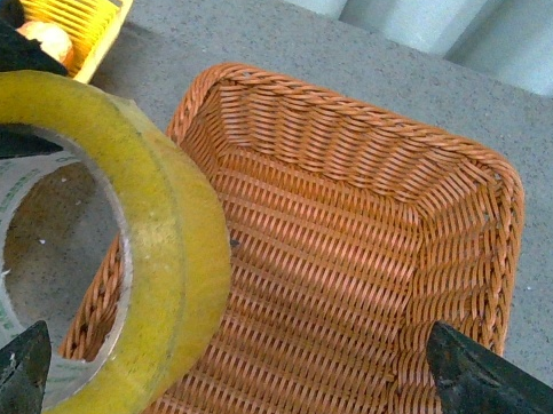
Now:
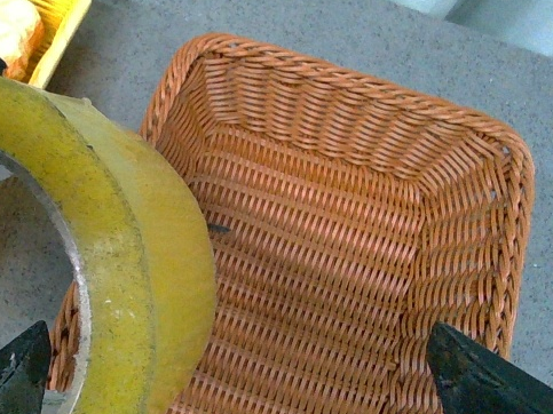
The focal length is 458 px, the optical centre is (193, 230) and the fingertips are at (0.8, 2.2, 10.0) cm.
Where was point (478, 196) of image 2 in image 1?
[472, 218]
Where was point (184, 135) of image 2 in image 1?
[200, 154]
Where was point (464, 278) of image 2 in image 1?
[458, 294]
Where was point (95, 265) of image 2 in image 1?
[138, 228]
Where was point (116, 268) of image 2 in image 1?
[155, 230]
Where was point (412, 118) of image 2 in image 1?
[411, 145]
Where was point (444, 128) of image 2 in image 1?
[441, 155]
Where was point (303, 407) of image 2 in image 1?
[305, 413]
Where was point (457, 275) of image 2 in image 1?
[452, 291]
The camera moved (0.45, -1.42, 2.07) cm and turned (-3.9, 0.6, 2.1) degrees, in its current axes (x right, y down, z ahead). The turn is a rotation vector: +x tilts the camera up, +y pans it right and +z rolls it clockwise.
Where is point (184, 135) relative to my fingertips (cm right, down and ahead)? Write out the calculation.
Same point in image 1: (200, 154)
Lens distortion: small
Corrected for the turn = (200, 154) rotated by (3.9, -0.6, -2.1) degrees = (192, 121)
Parallax in y = 121 - 135 = -14 px
Pixels from centre = 121 - 230 = -109 px
Depth = (focal length * move down - pixels from centre * move ahead) / parallax = (458 * (-1.42) - (-109) * 2.07) / (-14) = (-650.36 - (-225.63)) / (-14) = -424.73 / (-14) = 30.3 cm
Right of the camera = (x - centre x) * depth / focal length = (184 - 193) * 30.3 / 458 = -0.6 cm
Down from the camera = (y - centre y) * depth / focal length = (135 - 230) * 30.3 / 458 = -6.3 cm
Offset = (right, down, depth) - fingertips = (-0.6, -6.3, 30.3) - (0.8, 2.2, 10.0) = (-1.4, -8.5, 20.3) cm
Between the fingers? no
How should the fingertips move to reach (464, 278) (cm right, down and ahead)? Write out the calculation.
Same point in image 1: (458, 294)
Lens distortion: small
Corrected for the turn = (458, 294) rotated by (3.9, -0.6, -2.1) degrees = (452, 253)
Parallax in y = 253 - 278 = -25 px
Pixels from centre = 253 - 230 = 23 px
Depth = (focal length * move down - pixels from centre * move ahead) / parallax = (458 * (-1.42) - 23 * 2.07) / (-25) = (-650.36 - 47.61) / (-25) = -697.97 / (-25) = 27.9 cm
Right of the camera ≈ 16.7 cm
Down from the camera ≈ 2.9 cm
Offset = (right, down, depth) - fingertips = (16.7, 2.9, 27.9) - (0.8, 2.2, 10.0) = (15.9, 0.7, 17.9) cm
Between the fingers? no
